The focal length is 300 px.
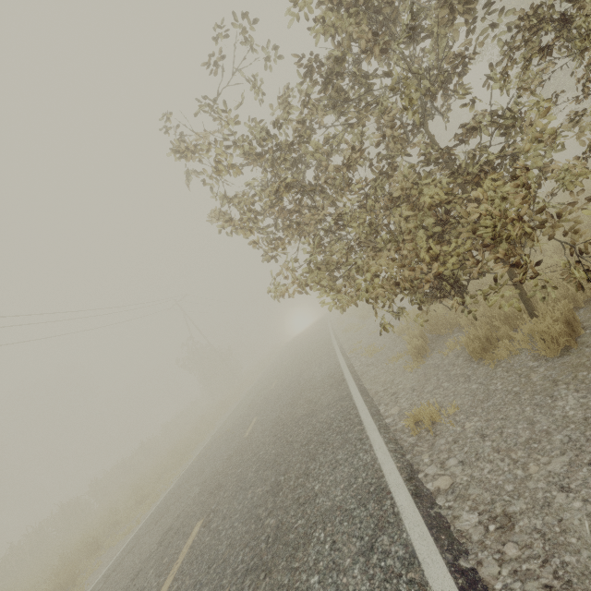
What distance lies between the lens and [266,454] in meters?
6.37

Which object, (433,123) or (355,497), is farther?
(433,123)

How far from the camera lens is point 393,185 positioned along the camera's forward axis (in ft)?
12.0

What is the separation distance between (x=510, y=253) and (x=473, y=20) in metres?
2.66

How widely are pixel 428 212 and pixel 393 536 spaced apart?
3.54 meters

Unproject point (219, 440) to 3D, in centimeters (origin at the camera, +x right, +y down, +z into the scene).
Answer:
(-294, 558, 1141)

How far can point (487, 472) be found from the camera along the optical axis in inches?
111

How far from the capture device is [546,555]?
1967 mm

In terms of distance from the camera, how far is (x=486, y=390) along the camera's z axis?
3.92 m

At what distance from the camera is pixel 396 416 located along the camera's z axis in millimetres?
4746

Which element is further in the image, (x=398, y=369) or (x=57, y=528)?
(x=57, y=528)

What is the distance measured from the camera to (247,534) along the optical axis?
4.06 metres

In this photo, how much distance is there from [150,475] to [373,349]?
14.0 meters

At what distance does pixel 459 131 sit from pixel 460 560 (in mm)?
32738

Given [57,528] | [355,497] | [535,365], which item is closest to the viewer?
[355,497]

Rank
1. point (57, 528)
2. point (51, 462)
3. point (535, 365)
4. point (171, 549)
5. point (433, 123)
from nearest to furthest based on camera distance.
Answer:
point (535, 365) → point (171, 549) → point (57, 528) → point (433, 123) → point (51, 462)

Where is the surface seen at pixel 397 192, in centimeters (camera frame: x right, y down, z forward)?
(120, -121, 346)

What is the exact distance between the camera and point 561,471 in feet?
7.80

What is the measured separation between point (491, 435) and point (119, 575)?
7393mm

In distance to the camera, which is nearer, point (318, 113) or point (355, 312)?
point (318, 113)

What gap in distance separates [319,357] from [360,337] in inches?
81.4
